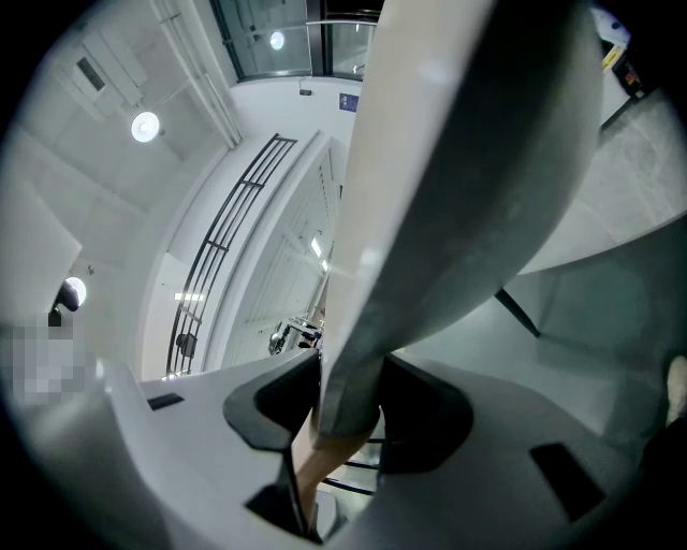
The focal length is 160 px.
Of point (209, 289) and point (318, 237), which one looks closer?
point (209, 289)

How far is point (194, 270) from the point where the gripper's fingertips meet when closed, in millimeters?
3543

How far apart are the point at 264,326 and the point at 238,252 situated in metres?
2.053

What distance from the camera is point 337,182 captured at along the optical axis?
3874 mm

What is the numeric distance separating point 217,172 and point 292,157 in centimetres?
191.9

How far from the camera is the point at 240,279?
7.553 ft

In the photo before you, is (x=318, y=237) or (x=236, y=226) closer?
(x=236, y=226)

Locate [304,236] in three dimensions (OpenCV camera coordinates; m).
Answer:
(-1.051, -0.923, 3.975)

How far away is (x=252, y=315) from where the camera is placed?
3.022 metres

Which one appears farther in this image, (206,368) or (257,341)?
(257,341)

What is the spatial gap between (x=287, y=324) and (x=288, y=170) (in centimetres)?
259.4

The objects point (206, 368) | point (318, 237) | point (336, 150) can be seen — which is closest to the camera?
point (206, 368)

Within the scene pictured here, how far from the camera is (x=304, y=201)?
10.925 ft

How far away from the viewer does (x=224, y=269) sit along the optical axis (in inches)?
89.93

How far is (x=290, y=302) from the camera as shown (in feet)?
14.752

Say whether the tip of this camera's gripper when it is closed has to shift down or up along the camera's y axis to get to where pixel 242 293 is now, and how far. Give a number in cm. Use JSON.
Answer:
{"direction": "down", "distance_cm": 26.9}

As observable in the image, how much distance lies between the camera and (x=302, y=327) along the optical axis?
2.142m

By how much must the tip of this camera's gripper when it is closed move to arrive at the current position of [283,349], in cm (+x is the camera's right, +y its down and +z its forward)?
(-90.4, 107.1, 206.5)

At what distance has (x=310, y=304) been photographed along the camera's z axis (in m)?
5.368

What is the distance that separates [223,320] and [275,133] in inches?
154.13

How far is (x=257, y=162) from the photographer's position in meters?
2.692

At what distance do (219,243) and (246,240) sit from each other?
0.634 metres

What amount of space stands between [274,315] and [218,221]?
257.0 cm

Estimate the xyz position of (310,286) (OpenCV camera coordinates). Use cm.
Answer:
(-113.5, 42.0, 515.6)

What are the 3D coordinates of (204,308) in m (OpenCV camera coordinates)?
(-2.401, 0.604, 2.207)

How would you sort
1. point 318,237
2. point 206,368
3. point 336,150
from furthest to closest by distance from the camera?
point 318,237
point 336,150
point 206,368
